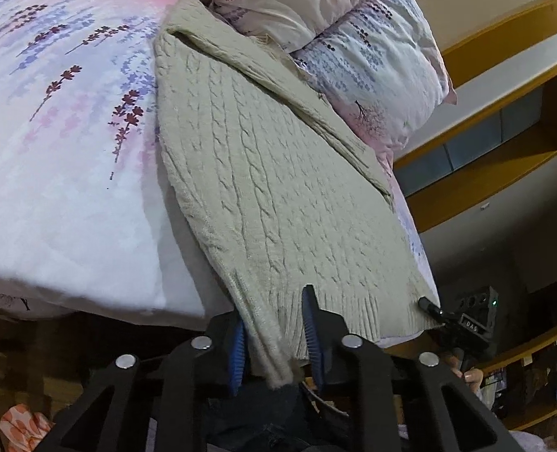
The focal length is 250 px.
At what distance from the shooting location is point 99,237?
89 millimetres

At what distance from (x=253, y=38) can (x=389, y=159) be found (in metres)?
0.689

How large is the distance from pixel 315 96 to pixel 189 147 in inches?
14.89

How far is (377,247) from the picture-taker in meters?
0.307

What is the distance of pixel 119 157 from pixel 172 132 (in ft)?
0.119

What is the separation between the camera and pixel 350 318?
19.1 centimetres

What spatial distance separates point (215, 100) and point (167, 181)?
0.097 m

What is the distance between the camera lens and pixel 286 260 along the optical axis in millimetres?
158

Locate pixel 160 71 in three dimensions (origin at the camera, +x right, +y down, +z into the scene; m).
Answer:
(-0.090, -0.118, 0.153)

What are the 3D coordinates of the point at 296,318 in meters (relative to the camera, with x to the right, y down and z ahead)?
(0.010, 0.054, 0.143)

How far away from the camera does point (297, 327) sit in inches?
5.58

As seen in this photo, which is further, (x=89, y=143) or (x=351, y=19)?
(x=351, y=19)

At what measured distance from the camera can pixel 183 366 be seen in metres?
0.062

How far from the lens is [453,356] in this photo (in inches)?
11.46

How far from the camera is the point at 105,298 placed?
8.2 cm

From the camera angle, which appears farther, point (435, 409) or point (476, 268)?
point (476, 268)

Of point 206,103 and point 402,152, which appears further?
point 402,152

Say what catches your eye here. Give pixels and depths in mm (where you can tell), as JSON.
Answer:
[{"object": "bed", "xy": [51, 192]}, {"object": "pillows", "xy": [361, 44], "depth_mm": 416}, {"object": "sweater", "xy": [278, 192], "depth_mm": 191}]
